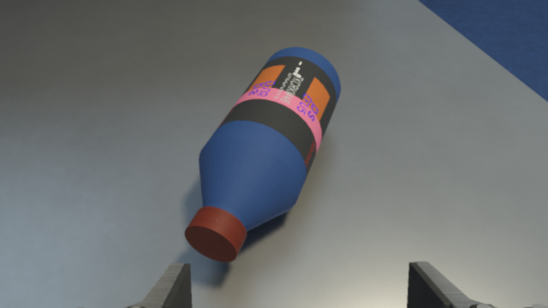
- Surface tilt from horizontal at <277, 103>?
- approximately 12 degrees
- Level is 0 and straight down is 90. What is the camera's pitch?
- approximately 43 degrees
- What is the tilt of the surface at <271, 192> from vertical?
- approximately 24 degrees
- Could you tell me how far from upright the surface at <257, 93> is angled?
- approximately 72 degrees
